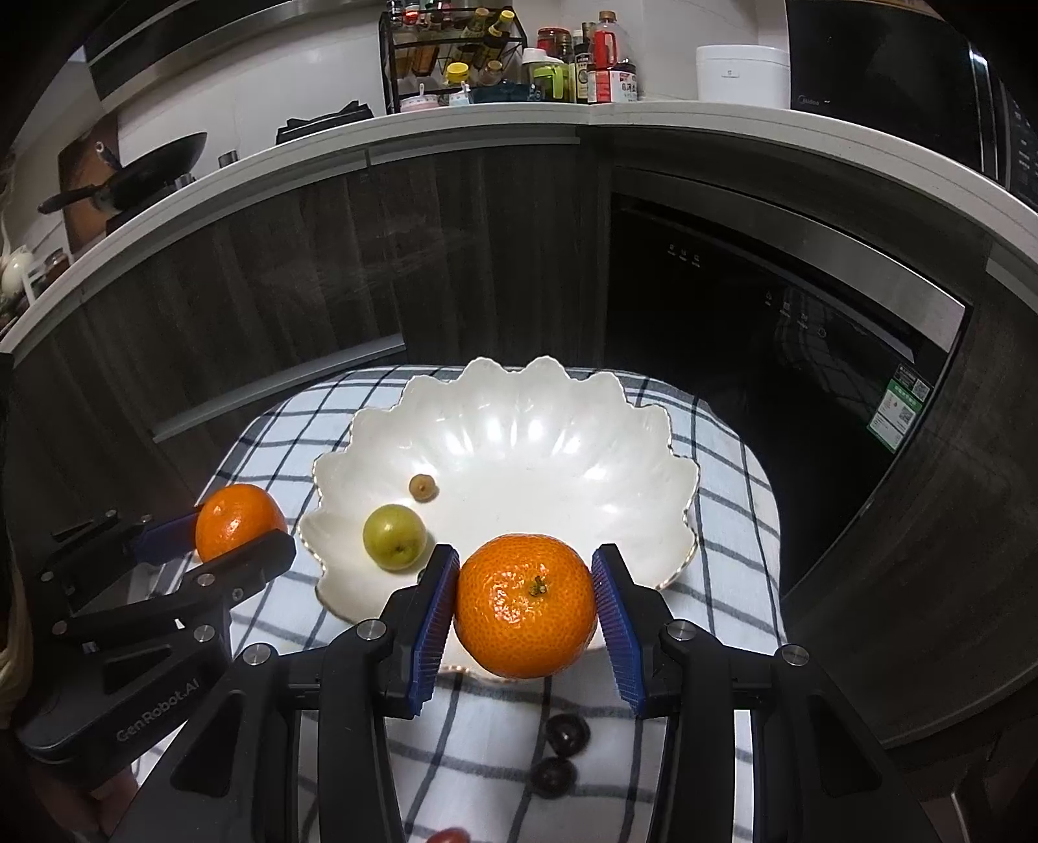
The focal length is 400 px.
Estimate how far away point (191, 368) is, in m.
0.526
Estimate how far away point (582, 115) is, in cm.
49.3
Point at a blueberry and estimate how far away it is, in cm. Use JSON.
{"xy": [567, 733], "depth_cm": 18.3}
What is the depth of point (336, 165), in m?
0.440
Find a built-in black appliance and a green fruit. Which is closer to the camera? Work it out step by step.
Built-in black appliance: at (812, 340), depth ≈ 35.0 cm
Green fruit: at (394, 534), depth ≈ 26.4 cm
Comparison: 26.4 < 35.0
Closer: green fruit
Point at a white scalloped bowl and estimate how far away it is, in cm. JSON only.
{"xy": [535, 449], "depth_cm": 36.4}
